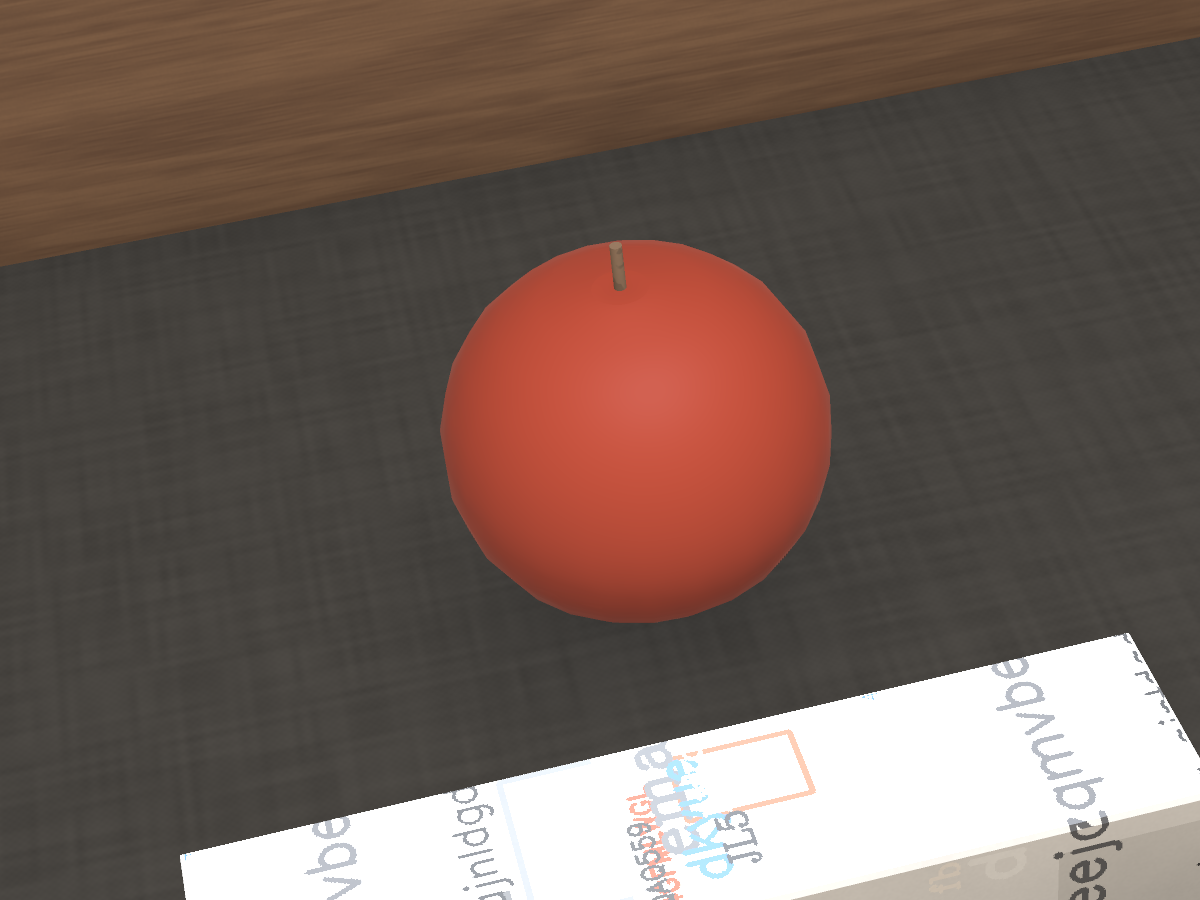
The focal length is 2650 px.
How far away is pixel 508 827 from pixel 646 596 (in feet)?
0.24

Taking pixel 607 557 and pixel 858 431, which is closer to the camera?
pixel 607 557

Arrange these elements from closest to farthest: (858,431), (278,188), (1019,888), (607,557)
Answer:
(1019,888) → (607,557) → (858,431) → (278,188)

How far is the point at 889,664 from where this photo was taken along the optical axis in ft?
1.78

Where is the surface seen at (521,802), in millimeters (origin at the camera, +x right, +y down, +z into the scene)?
(-14, 63, 470)

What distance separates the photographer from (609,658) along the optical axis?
55.1 cm

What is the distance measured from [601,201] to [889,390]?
0.11 m

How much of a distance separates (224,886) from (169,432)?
0.18m

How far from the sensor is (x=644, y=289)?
0.52 meters

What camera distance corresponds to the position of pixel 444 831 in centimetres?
46.7

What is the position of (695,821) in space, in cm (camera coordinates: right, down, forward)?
(1.7, 6.5, 46.3)

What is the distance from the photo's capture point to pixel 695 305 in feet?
1.71

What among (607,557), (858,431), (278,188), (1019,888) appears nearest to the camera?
(1019,888)

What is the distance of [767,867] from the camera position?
45.3 cm

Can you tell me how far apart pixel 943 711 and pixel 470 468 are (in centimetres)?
11.0

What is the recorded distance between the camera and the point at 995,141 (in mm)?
683

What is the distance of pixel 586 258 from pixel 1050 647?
12.4 centimetres

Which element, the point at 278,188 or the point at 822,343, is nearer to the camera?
the point at 822,343

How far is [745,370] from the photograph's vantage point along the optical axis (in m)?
0.52

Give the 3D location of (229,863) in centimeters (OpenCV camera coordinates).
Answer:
(-6.5, 7.3, 46.6)

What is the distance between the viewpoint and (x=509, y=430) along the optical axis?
1.695ft

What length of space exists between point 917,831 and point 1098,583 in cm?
11.6
